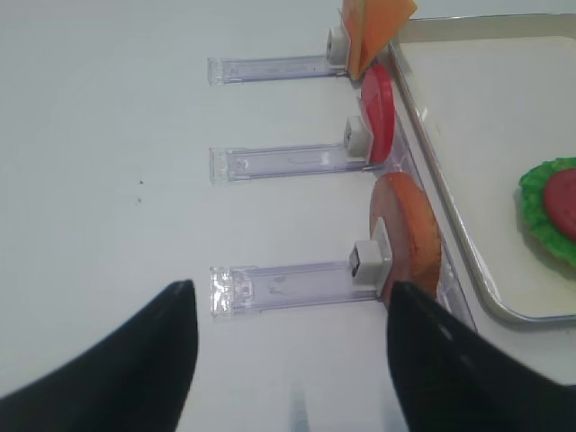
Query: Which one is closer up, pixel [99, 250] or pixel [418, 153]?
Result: Pixel [99, 250].
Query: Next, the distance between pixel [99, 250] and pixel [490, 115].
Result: About 38.9 centimetres.
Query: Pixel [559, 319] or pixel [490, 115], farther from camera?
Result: Pixel [490, 115].
